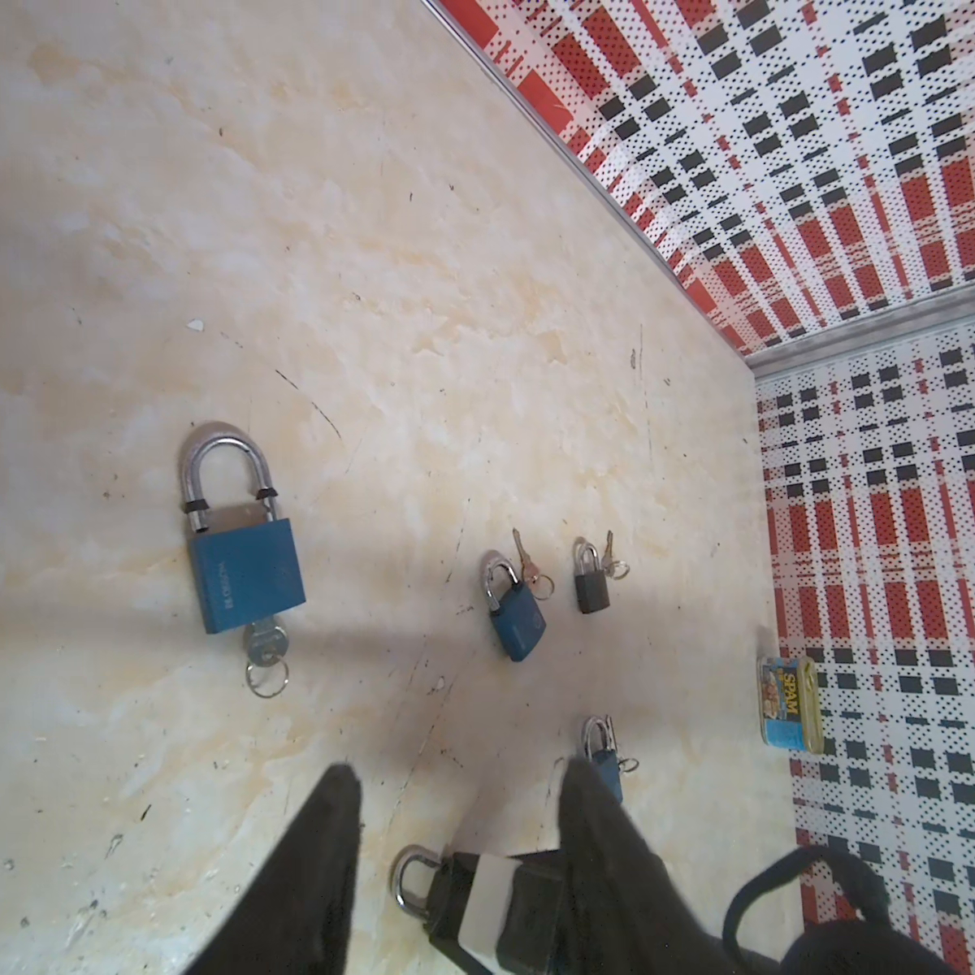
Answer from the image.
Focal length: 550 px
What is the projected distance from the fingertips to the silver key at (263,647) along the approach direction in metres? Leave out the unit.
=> 0.130
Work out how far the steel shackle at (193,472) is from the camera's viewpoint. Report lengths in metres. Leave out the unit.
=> 0.243
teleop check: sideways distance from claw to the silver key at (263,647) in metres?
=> left: 0.085
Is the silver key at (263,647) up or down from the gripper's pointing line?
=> down
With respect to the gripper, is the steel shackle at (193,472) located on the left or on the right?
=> left
